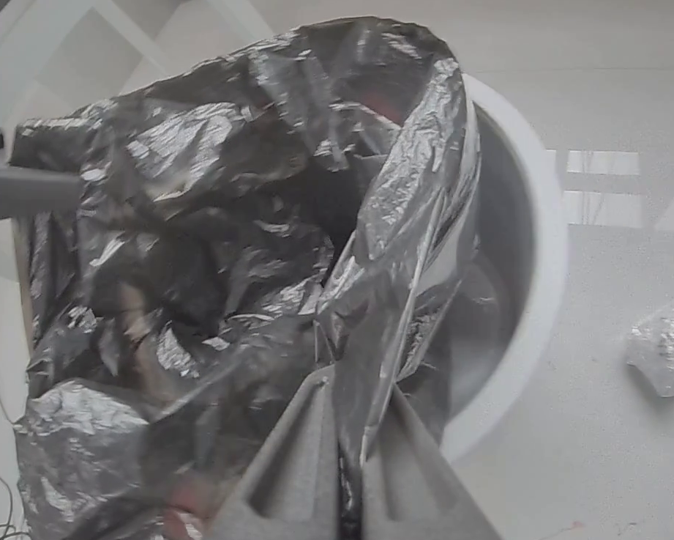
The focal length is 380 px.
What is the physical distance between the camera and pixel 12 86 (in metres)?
0.215

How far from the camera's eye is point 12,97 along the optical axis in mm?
220

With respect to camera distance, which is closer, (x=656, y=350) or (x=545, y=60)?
(x=656, y=350)

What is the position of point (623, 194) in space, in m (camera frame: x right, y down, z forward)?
(0.300, -0.063, 0.331)

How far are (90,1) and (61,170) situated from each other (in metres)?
0.192

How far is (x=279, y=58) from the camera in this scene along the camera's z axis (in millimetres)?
151

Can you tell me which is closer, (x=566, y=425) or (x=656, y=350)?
(x=656, y=350)

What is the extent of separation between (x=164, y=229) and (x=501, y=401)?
16.1 centimetres

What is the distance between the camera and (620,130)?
1.129 feet

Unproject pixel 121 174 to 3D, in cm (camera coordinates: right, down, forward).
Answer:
(-10.3, -4.1, 16.1)

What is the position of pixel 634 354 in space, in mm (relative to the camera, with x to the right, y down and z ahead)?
(249, 84, 275)

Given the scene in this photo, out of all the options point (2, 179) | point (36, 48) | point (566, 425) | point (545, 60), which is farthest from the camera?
point (545, 60)

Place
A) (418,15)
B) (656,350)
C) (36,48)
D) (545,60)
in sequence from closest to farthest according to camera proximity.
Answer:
(36,48)
(656,350)
(545,60)
(418,15)

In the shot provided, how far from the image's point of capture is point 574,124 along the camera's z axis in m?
0.371

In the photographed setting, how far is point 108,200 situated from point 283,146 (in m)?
0.089

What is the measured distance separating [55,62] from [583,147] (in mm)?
1182

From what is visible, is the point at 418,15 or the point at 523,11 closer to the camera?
the point at 523,11

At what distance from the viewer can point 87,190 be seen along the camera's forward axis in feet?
0.529

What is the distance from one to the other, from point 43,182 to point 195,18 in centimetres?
104.1

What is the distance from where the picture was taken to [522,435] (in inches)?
12.79

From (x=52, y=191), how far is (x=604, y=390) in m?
0.430

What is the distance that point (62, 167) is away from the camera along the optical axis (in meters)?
0.161

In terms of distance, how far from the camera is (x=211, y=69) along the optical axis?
0.520 feet
